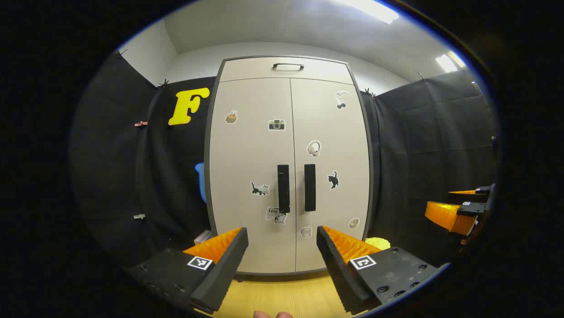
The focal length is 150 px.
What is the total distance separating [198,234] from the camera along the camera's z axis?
752 millimetres

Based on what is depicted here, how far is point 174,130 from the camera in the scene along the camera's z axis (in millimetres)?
743

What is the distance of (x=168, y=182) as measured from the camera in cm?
70.8

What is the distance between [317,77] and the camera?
44.4 centimetres

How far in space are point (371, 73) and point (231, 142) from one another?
1669 mm

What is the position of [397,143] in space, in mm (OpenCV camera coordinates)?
(947, -152, 906)

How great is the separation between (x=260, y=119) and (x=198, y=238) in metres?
0.64

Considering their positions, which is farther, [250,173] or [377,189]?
[377,189]

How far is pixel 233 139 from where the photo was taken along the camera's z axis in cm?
40.5

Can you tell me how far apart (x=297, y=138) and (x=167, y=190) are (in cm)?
89.4

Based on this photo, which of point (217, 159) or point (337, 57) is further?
point (337, 57)

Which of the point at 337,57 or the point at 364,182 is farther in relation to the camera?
the point at 337,57

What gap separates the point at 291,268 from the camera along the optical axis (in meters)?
0.39

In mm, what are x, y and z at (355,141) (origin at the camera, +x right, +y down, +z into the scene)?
(237, -64, 422)

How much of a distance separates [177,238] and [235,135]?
1.00 m

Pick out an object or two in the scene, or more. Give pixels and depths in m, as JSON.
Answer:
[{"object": "shoe cabinet", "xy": [289, 164], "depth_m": 0.408}]

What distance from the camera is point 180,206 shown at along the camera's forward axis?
727 mm

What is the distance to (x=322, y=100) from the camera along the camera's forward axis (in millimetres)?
431
